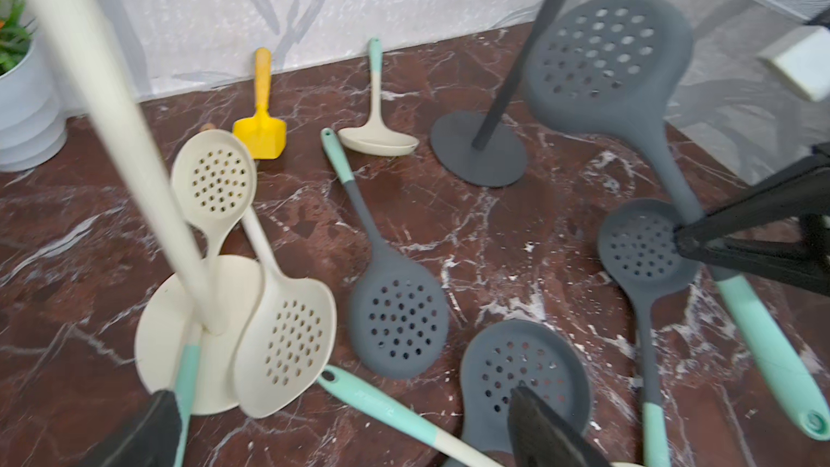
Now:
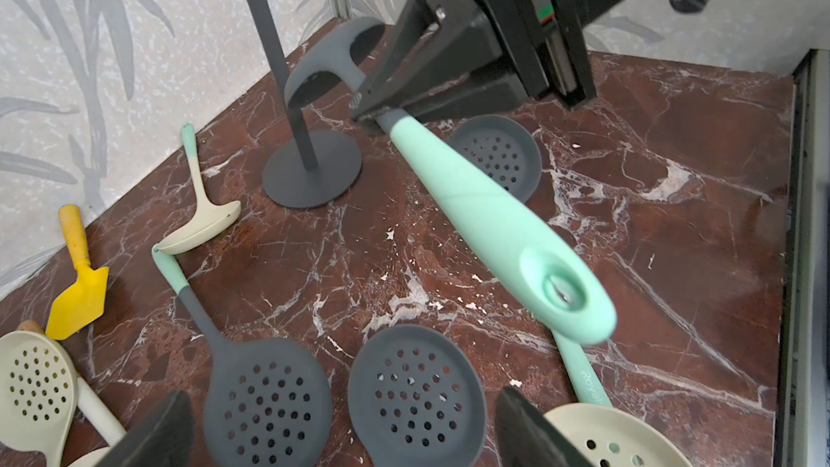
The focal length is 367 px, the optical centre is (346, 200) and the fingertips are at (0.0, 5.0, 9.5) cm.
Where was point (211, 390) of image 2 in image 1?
[370, 276]
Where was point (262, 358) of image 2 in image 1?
[415, 278]
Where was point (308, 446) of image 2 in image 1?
[419, 362]
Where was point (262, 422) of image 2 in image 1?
[396, 323]
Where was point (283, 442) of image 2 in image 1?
[404, 347]
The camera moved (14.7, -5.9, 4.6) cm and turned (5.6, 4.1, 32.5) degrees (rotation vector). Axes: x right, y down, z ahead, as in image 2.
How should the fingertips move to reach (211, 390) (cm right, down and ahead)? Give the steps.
In image 1: (370, 276)
Lens distortion: small
Without the rotation = (370, 276) rotated by (-5.6, -4.1, -32.5) degrees = (393, 294)
Disparity in x = 393 - 211 = 182 px
Pixels from centre = 393 - 346 = 47 px
Depth = (focal length * move right - pixels from centre * move ahead) / disparity = (367 * 14.7 - 47 * 4.6) / 182 = (5394.9 - 216.2) / 182 = 5178.7 / 182 = 28.5 cm
Right of the camera ~ -10.4 cm
Down from the camera ~ 13.8 cm
Offset = (right, down, depth) - fingertips = (-10.4, 13.8, 28.5) - (0.0, 5.0, 9.5) = (-10.4, 8.8, 19.0) cm
Would the fingertips close on that exact spot? no
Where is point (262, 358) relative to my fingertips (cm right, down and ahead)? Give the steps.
In image 1: (415, 278)
Lens distortion: small
Without the rotation = (415, 278) rotated by (-5.6, -4.1, -32.5) degrees = (432, 270)
Disparity in x = 432 - 262 = 170 px
Pixels from centre = 432 - 346 = 86 px
Depth = (focal length * move right - pixels from centre * move ahead) / disparity = (367 * 14.7 - 86 * 4.6) / 170 = (5394.9 - 395.6) / 170 = 4999.3 / 170 = 29.4 cm
Right of the camera ~ -6.7 cm
Down from the camera ~ 11.8 cm
Offset = (right, down, depth) - fingertips = (-6.7, 11.8, 29.4) - (0.0, 5.0, 9.5) = (-6.7, 6.8, 19.9) cm
Would the fingertips close on that exact spot? no
